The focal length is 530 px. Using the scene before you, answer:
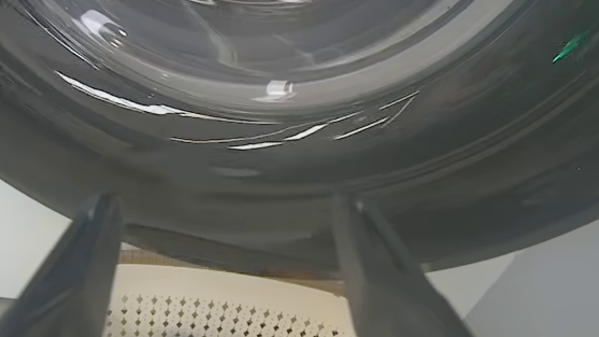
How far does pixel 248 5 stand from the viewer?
0.328m

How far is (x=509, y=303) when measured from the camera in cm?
67.1

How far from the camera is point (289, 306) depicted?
0.463m

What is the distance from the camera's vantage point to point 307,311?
0.464 meters

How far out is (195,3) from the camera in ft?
1.063

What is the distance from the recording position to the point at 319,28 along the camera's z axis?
329mm

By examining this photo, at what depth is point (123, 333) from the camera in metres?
0.465

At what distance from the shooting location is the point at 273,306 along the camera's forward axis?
18.27 inches

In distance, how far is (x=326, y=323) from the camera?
467mm
